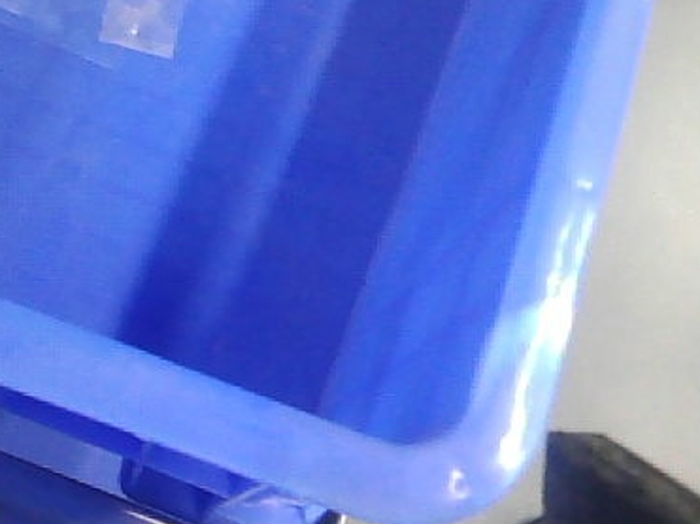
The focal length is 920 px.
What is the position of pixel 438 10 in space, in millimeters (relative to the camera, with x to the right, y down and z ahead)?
(38, -110, 415)

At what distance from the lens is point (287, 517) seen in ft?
0.96

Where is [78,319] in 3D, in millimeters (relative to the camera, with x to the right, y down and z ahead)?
(-98, 21, 326)

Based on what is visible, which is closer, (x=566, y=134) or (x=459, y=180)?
(x=566, y=134)

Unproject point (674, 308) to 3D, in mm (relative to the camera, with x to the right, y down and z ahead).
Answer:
(398, 58, 1192)

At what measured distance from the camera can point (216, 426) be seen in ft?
0.55

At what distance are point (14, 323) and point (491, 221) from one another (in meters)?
0.11

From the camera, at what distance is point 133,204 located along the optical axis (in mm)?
347

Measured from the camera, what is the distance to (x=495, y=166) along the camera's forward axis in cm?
24.4

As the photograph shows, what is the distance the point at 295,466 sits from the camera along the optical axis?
16.8 cm

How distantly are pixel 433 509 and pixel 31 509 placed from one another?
17.4 centimetres

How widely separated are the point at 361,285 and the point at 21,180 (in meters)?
0.14

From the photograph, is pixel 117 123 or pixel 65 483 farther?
pixel 117 123

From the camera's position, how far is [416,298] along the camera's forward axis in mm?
273

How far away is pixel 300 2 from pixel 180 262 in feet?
0.43

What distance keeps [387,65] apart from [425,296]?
168 mm

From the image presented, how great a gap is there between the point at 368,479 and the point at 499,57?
178 millimetres

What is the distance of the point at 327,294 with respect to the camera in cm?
35.6

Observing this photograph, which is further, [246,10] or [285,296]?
[246,10]

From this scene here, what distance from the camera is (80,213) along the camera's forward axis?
340 mm

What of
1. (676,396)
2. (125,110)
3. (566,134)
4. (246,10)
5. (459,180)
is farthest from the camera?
(676,396)

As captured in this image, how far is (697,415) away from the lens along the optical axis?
1144 mm

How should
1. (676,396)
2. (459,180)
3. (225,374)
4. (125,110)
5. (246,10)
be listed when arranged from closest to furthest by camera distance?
(459,180)
(225,374)
(125,110)
(246,10)
(676,396)
